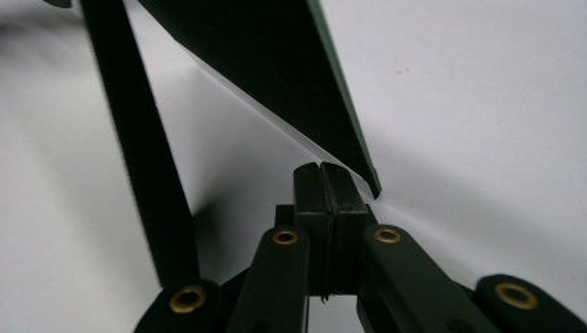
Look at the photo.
> Could you estimate how far the surface at <281, 240> is from the camera? A rough figure will do.
73 mm, roughly.
> From the camera, how far is the surface at <464, 101>? A rough figure will do.
It's about 163 mm away.
> For this photo, is the surface at <551, 56> or the surface at <424, 286> closer to the camera?
Should be the surface at <424, 286>.
> depth check: the surface at <126, 211> vs the surface at <53, 61>, which is farther
The surface at <53, 61> is the more distant one.
> Find the distance between the surface at <485, 60> and the camera. A rough figure will do.
Its depth is about 175 mm.
> Please give distance of the surface at <424, 286> from the surface at <464, 101>. A rough figure will do.
Best guess: 140 mm.
